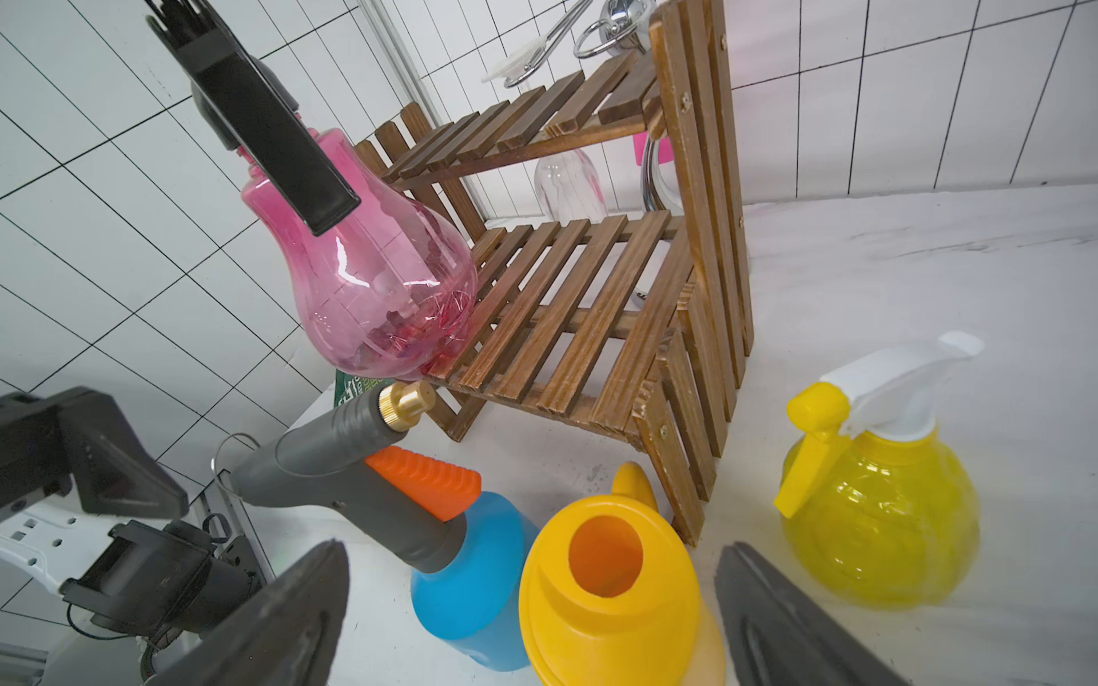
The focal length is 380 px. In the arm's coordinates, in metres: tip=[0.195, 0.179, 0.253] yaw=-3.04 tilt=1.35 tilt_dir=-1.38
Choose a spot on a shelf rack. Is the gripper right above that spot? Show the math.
Shelf rack: at (593, 310)
Going straight down, the gripper lands at: (644, 676)
Error right in the picture ≈ 0.011 m (as if seen from straight overhead; perspective puts the point's pixel left of the landing spot)
Error up in the picture ≈ 0.205 m
Picture right, in the arm's axes = (cos(yaw), sin(yaw)) = (cos(-3.04), sin(-3.04)) = (-0.995, -0.101)
Picture up, in the arm's axes = (-sin(yaw), cos(yaw)) = (0.101, -0.995)
Move = error right · picture right + error up · picture up = 0.011 · (-0.995, -0.101) + 0.205 · (0.101, -0.995) = (0.010, -0.205) m
Goal = tip + move = (0.195, 0.179) + (0.010, -0.205) = (0.205, -0.026) m
Length of the move = √(0.010² + (-0.205)²) = 0.205 m
Lined up (within 0.02 m)? 0.205 ≥ 0.02, so no
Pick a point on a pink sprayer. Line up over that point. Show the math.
Pink sprayer: at (381, 298)
Going straight down, the gripper lands at: (644, 676)
Error right in the picture ≈ -0.121 m
Error up in the picture ≈ 0.185 m
Picture right, in the arm's axes = (cos(yaw), sin(yaw)) = (cos(-3.04), sin(-3.04)) = (-0.995, -0.101)
Picture up, in the arm's axes = (-sin(yaw), cos(yaw)) = (0.101, -0.995)
Move = error right · picture right + error up · picture up = -0.121 · (-0.995, -0.101) + 0.185 · (0.101, -0.995) = (0.139, -0.172) m
Goal = tip + move = (0.195, 0.179) + (0.139, -0.172) = (0.334, 0.007) m
Length of the move = √(0.139² + (-0.172)²) = 0.221 m
Lined up before moving (within 0.02 m)? 0.221 ≥ 0.02, so no
